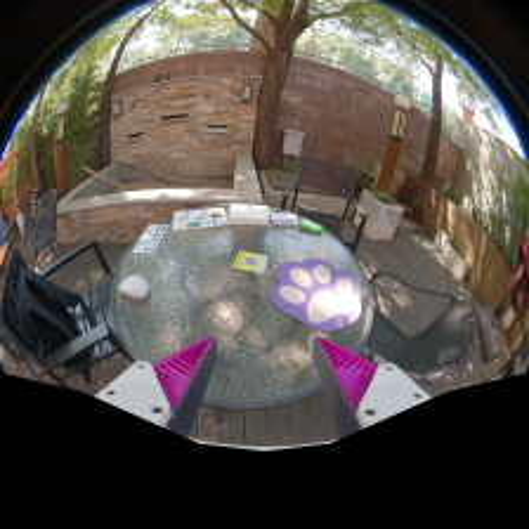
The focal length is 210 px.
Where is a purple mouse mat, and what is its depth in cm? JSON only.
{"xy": [317, 291], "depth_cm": 54.8}
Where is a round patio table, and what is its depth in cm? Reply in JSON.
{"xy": [225, 319], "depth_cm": 44.9}
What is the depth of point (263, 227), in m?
0.767
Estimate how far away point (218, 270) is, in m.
0.568
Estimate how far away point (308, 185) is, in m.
1.624
